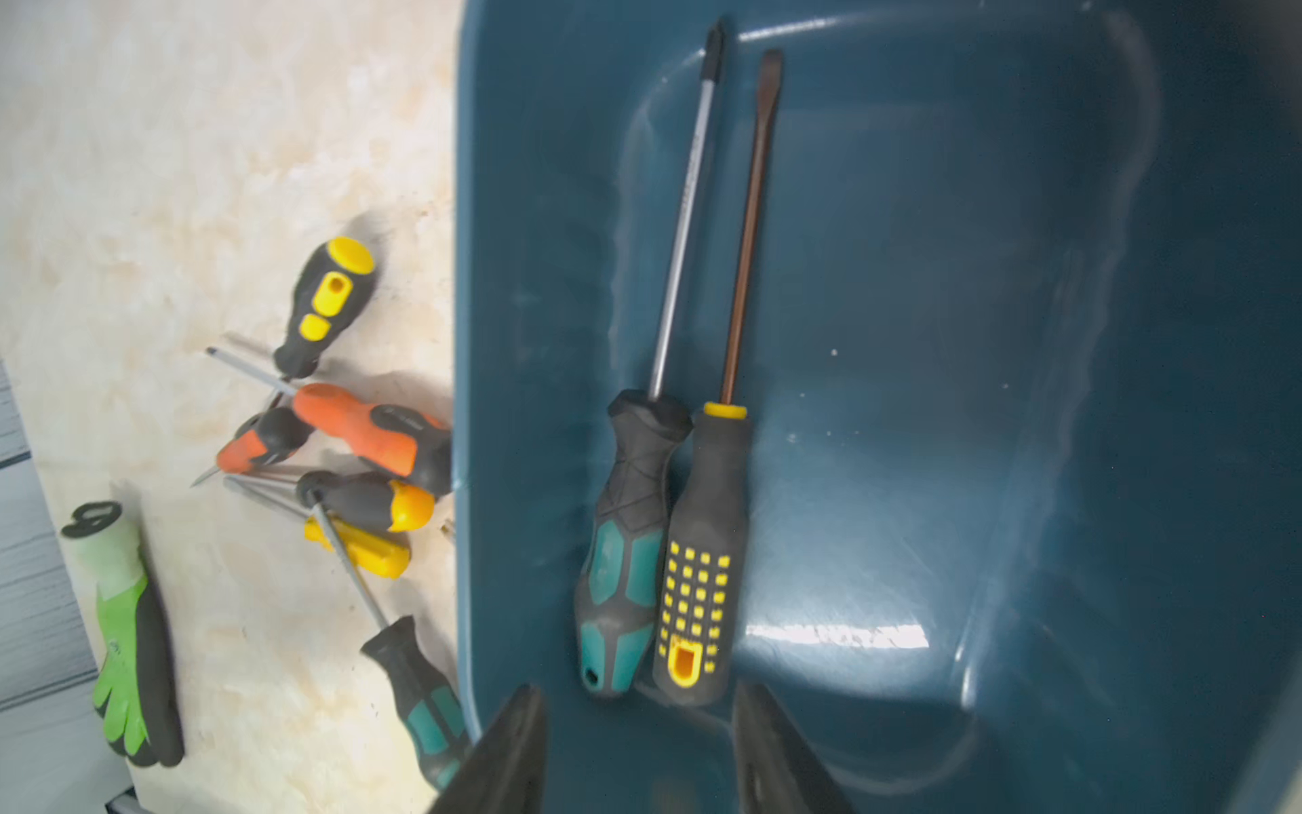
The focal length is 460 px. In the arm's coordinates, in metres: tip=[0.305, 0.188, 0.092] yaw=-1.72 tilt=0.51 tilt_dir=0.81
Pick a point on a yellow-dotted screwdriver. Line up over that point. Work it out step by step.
Yellow-dotted screwdriver: at (698, 563)
Spot straight below the gripper: (715, 577)
Error right in the picture ≈ -0.006 m
Error up in the picture ≈ 0.003 m
Picture right, in the arm's axes = (cos(yaw), sin(yaw)) = (cos(-1.72), sin(-1.72)) = (-0.149, -0.989)
Picture up, in the arm's axes = (-sin(yaw), cos(yaw)) = (0.989, -0.149)
Move = error right × picture right + error up × picture up = -0.006 × (-0.149, -0.989) + 0.003 × (0.989, -0.149) = (0.004, 0.005) m
Target = tip + move = (0.305, 0.188) + (0.004, 0.005) = (0.309, 0.193) m
Length of the move = √(0.004² + 0.005²) = 0.006 m
Lined up already (within 0.02 m)? 0.006 < 0.02, so yes
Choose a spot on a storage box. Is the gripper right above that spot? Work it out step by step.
Storage box: at (917, 424)
Spot straight below the gripper: (715, 577)
Error right in the picture ≈ 0.052 m
Error up in the picture ≈ 0.045 m
Picture right, in the arm's axes = (cos(yaw), sin(yaw)) = (cos(-1.72), sin(-1.72)) = (-0.149, -0.989)
Picture up, in the arm's axes = (-sin(yaw), cos(yaw)) = (0.989, -0.149)
Move = error right × picture right + error up × picture up = 0.052 × (-0.149, -0.989) + 0.045 × (0.989, -0.149) = (0.037, -0.058) m
Target = tip + move = (0.305, 0.188) + (0.037, -0.058) = (0.342, 0.130) m
Length of the move = √(0.037² + (-0.058)²) = 0.069 m
Lined up (within 0.02 m)? 0.069 ≥ 0.02, so no
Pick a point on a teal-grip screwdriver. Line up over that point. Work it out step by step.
Teal-grip screwdriver: at (624, 563)
Spot straight below the gripper: (715, 577)
Error right in the picture ≈ -0.029 m
Error up in the picture ≈ 0.000 m
Picture right, in the arm's axes = (cos(yaw), sin(yaw)) = (cos(-1.72), sin(-1.72)) = (-0.149, -0.989)
Picture up, in the arm's axes = (-sin(yaw), cos(yaw)) = (0.989, -0.149)
Move = error right × picture right + error up × picture up = -0.029 × (-0.149, -0.989) + 0.000 × (0.989, -0.149) = (0.004, 0.029) m
Target = tip + move = (0.305, 0.188) + (0.004, 0.029) = (0.309, 0.217) m
Length of the move = √(0.004² + 0.029²) = 0.029 m
Lined up already (within 0.02 m)? 0.029 ≥ 0.02, so no
